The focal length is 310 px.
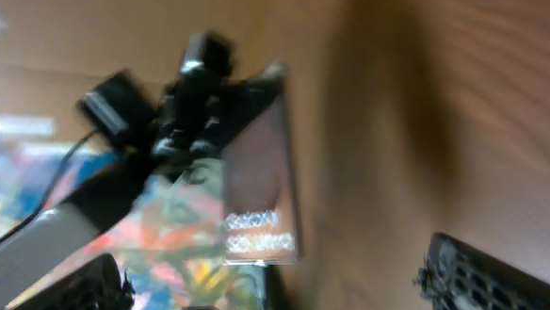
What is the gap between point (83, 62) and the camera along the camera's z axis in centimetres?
70.9

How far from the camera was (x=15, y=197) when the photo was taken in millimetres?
849

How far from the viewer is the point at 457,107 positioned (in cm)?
22.7

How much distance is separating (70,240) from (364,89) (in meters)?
0.355

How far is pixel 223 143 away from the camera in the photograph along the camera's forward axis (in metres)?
0.269

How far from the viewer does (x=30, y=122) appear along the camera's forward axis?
2.475ft

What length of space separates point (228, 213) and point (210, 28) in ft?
1.945

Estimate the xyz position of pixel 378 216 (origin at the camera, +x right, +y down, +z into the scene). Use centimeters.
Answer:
(10.0, 6.0, 30.1)

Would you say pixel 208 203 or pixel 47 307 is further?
pixel 208 203

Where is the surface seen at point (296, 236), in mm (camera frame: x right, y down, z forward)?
(15, 57, 215)

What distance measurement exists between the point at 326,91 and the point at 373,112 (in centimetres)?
11.0

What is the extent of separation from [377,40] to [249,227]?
227 millimetres

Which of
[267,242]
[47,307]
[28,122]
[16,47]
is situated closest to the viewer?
[47,307]

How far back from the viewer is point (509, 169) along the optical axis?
0.192m

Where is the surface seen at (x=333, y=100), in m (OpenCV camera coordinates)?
(0.075, -0.070, 0.393)

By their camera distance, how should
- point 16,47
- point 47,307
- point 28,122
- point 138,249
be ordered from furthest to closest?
point 138,249 → point 28,122 → point 16,47 → point 47,307

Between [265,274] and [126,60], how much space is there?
59.0 centimetres

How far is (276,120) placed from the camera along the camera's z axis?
25.0cm

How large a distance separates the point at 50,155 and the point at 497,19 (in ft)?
3.213

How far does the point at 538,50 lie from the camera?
181 mm

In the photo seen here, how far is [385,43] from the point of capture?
1.004ft

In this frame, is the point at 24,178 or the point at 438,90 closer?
the point at 438,90

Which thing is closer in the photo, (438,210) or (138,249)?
(438,210)
